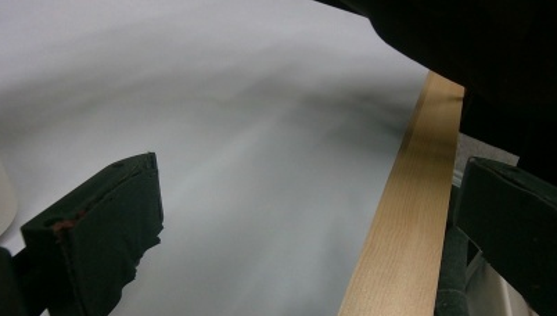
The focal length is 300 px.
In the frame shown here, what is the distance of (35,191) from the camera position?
0.161m

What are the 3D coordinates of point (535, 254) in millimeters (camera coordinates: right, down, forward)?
(56, 21, 65)

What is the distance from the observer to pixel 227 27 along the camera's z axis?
370mm

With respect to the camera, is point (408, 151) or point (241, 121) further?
point (408, 151)

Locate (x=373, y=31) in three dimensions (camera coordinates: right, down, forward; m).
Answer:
(0.145, -0.194, 0.456)

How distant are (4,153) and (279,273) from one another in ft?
0.570

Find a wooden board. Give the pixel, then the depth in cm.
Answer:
[409, 218], 22.2 cm

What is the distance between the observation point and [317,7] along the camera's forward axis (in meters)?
0.492

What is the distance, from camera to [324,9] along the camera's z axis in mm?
493

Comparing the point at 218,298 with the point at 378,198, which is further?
the point at 378,198

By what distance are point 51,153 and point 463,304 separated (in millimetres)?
276

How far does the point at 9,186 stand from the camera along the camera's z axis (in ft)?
0.444

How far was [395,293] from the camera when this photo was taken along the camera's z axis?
0.176 metres

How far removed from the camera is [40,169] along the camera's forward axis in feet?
0.563

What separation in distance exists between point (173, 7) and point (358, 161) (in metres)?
0.318

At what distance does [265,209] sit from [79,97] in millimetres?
166

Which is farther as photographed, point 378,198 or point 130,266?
point 378,198

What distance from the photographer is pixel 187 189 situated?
7.13 inches
